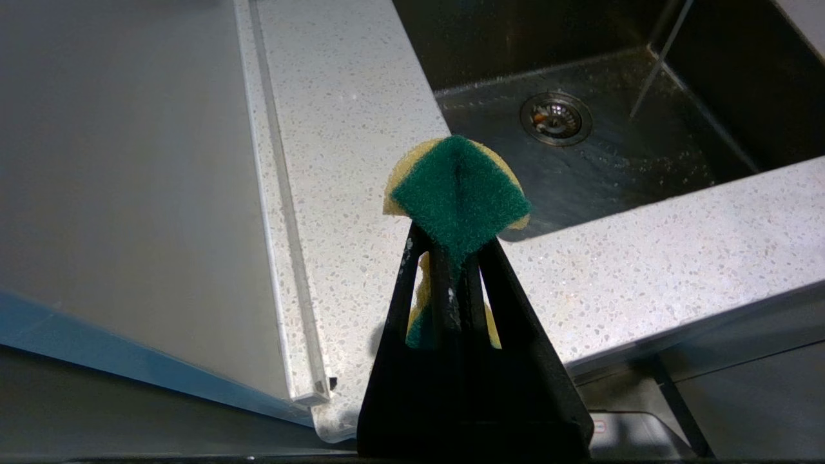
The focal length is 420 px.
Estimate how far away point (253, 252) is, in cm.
26.2
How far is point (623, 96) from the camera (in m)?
0.717
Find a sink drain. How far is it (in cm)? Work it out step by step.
Pixel: (557, 121)
Opposite edges: (522, 107), (590, 130)
Apparent span = √((590 - 522)² + (130 - 107)²) = 72 px
True span ≈ 11.8 cm
Distance from the camera = focal length · true span / apparent span = 420 · 11.8 / 72 = 68.8 cm
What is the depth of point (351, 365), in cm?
29.6
